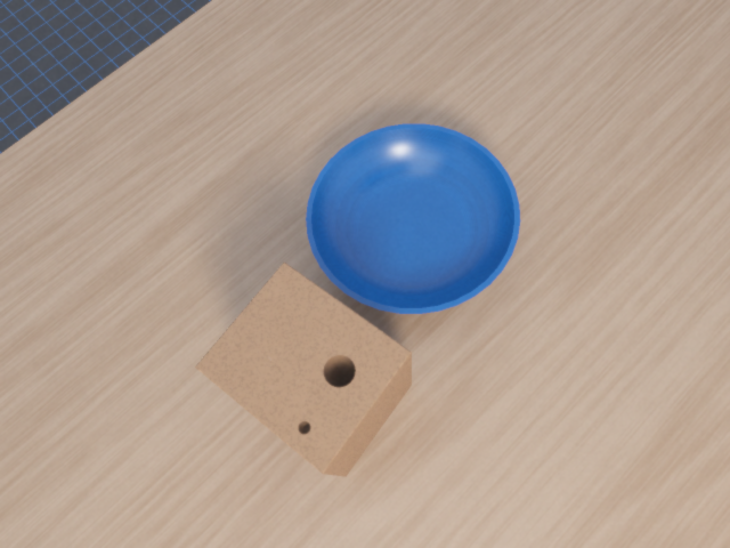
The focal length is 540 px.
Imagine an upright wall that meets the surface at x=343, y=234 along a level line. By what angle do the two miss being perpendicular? 32 deg.
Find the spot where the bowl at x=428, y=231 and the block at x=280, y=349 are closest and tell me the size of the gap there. 1.5 cm.
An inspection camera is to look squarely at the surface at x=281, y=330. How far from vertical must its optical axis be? 0 deg.
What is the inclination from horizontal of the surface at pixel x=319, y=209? 54 deg.
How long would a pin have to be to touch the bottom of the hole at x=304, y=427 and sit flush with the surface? 0.9 cm.
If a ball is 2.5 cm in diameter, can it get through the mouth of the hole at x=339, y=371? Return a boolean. False
